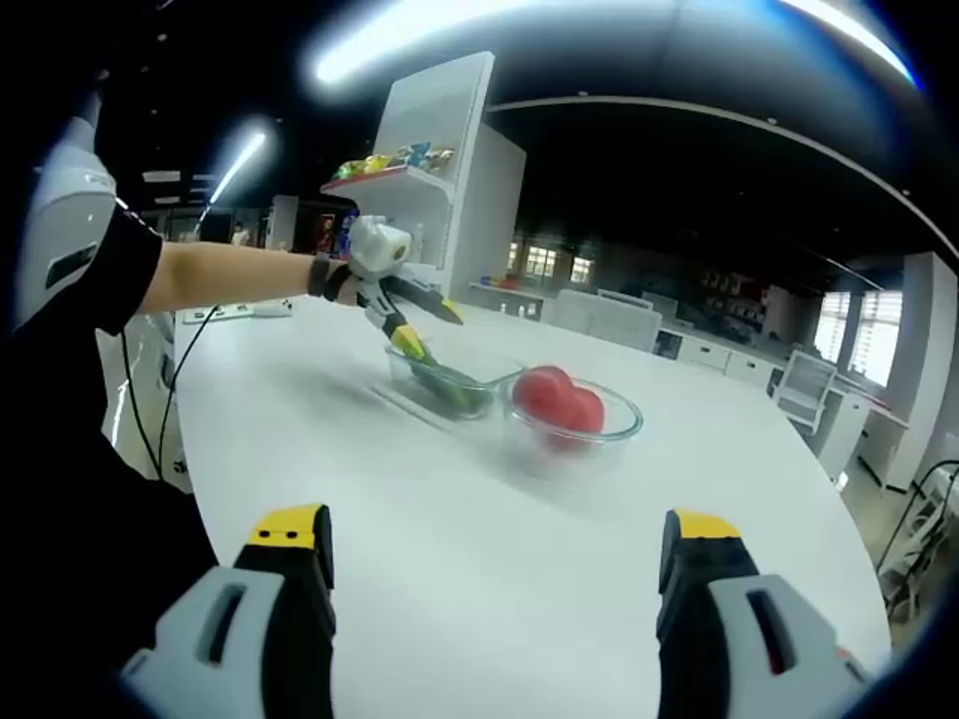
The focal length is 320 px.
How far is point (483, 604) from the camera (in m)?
0.159
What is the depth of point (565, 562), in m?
0.201
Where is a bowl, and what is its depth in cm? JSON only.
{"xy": [550, 450], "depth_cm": 32.9}
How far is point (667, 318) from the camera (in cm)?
327.2
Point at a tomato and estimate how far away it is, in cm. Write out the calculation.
Pixel: (544, 390)
Edges: (522, 376), (574, 411)
Size in pixels = sqrt((574 - 522)^2 + (411 - 376)^2) = 63 px
Physical size: about 6.3 cm
Depth = focal length * physical size / size in pixels = 320 * 6.3 / 63 = 32.0 cm
